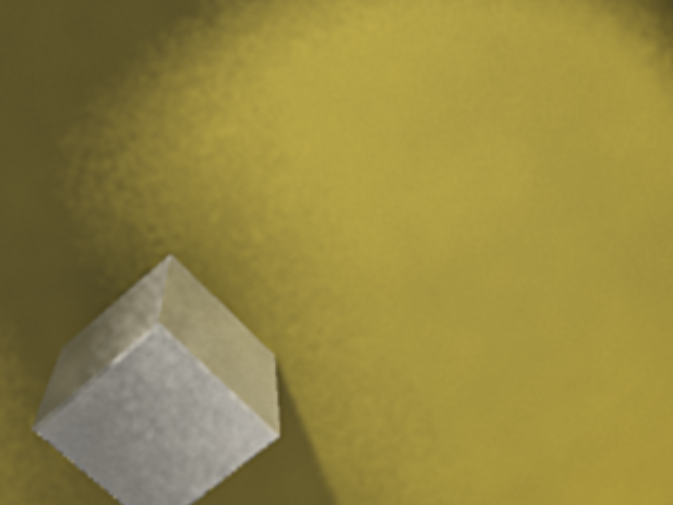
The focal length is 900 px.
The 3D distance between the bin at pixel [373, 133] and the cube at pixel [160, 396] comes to 72 mm.
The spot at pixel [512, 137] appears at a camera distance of 199 mm.
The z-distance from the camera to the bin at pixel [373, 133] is 195 mm.
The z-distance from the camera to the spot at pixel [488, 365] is 221 mm.
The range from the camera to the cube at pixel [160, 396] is 175 mm.
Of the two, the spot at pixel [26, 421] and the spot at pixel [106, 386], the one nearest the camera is the spot at pixel [106, 386].
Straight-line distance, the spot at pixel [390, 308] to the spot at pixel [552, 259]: 39 mm.
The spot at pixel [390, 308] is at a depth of 212 mm.
